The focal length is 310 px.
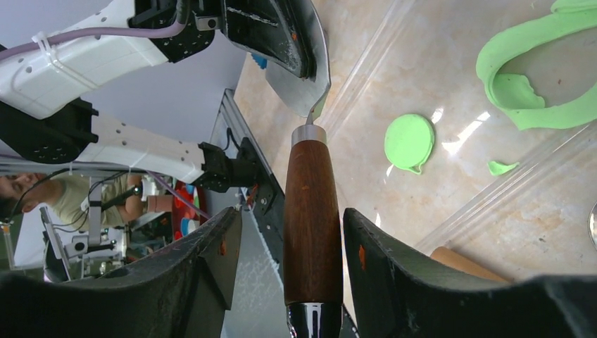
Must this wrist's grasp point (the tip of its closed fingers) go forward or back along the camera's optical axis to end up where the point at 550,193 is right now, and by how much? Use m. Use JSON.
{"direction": "forward", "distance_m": 0.099}

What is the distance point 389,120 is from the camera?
0.386m

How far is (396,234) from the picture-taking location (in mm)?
375

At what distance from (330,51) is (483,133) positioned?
27.9cm

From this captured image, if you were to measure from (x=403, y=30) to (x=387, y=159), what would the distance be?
159 mm

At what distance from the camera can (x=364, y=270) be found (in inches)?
4.05

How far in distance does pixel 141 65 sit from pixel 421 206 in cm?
35.1

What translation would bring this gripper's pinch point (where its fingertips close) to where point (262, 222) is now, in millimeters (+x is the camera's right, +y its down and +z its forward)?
(-74, 88, 501)

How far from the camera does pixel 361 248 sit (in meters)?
0.106

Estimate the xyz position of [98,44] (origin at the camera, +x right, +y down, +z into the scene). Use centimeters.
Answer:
(-20.1, -12.7, 30.3)

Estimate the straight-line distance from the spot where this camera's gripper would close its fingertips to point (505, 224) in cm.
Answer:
23.2

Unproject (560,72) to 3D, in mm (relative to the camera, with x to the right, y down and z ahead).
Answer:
(212, -80, 244)

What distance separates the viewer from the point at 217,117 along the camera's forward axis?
91.2cm

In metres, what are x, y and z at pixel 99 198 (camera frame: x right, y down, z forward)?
(-0.574, 0.080, 0.869)

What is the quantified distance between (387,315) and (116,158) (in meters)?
0.494

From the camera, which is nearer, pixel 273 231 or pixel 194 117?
pixel 273 231

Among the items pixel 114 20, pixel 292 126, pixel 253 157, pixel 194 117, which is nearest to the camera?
pixel 114 20

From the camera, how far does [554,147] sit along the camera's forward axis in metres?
0.246

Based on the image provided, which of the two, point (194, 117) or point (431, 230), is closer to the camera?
point (431, 230)

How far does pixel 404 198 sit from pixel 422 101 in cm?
11.5

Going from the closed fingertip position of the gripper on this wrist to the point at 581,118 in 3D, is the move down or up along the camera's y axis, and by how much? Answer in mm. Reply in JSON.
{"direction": "up", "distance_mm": 58}

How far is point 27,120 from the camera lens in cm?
34.3

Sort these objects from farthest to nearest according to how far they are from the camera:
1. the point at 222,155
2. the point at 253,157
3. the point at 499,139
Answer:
the point at 253,157 → the point at 222,155 → the point at 499,139

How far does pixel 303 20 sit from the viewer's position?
182 mm

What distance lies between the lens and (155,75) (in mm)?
756

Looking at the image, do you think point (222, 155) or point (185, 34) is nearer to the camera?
point (185, 34)

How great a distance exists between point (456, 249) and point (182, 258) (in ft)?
1.003
